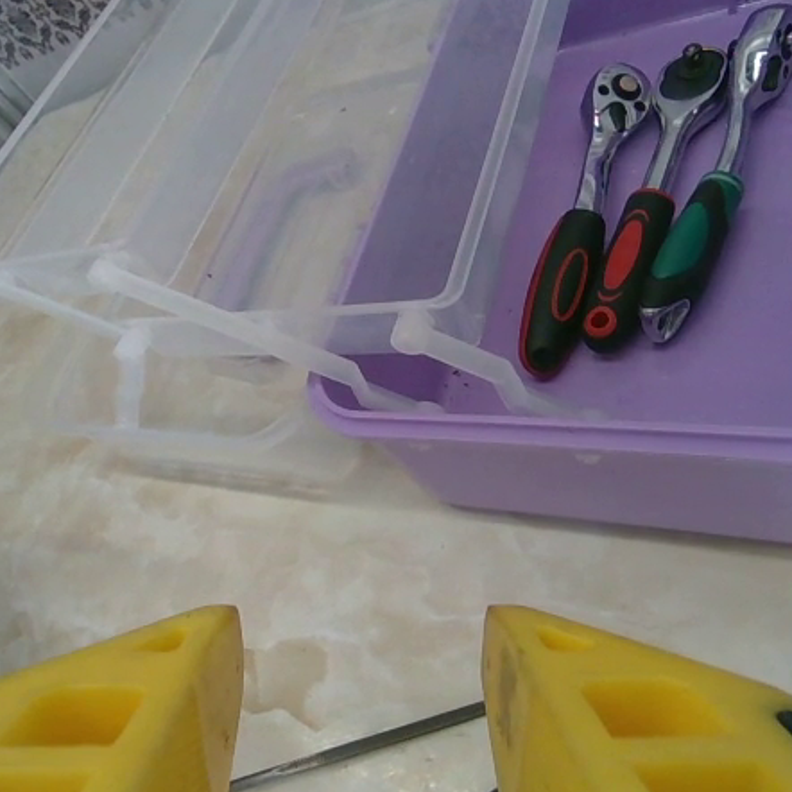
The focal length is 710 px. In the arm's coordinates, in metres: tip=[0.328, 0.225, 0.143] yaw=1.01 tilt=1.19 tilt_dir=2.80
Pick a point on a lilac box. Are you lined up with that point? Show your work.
Lilac box: pixel (645, 477)
Going straight down, the gripper lands at: (596, 786)
Offset right in the image ≈ 0.036 m
Offset up in the image ≈ 0.058 m
Image right, in the arm's axes = (cos(yaw), sin(yaw)) = (cos(1.01), sin(1.01)) = (0.532, 0.847)
Image up, in the arm's axes = (-sin(yaw), cos(yaw)) = (-0.847, 0.532)
Move = offset right * image right + offset up * image up = 0.036 * (0.532, 0.847) + 0.058 * (-0.847, 0.532) = (-0.030, 0.061) m
Target = tip + move = (0.328, 0.225) + (-0.030, 0.061) = (0.298, 0.286) m
Length of the move = sqrt((-0.030)^2 + 0.061^2) = 0.068 m
Lined up (within 0.02 m)? 0.068 >= 0.02, so no
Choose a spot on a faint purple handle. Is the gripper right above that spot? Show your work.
Faint purple handle: pixel (280, 201)
Going straight down, the gripper lands at: (596, 786)
Offset right in the image ≈ -0.114 m
Offset up in the image ≈ 0.302 m
Image right, in the arm's axes = (cos(yaw), sin(yaw)) = (cos(1.01), sin(1.01)) = (0.532, 0.847)
Image up, in the arm's axes = (-sin(yaw), cos(yaw)) = (-0.847, 0.532)
Move = offset right * image right + offset up * image up = -0.114 * (0.532, 0.847) + 0.302 * (-0.847, 0.532) = (-0.316, 0.064) m
Target = tip + move = (0.328, 0.225) + (-0.316, 0.064) = (0.012, 0.289) m
Length of the move = sqrt((-0.316)^2 + 0.064^2) = 0.322 m
Lined up (within 0.02 m)? 0.322 >= 0.02, so no
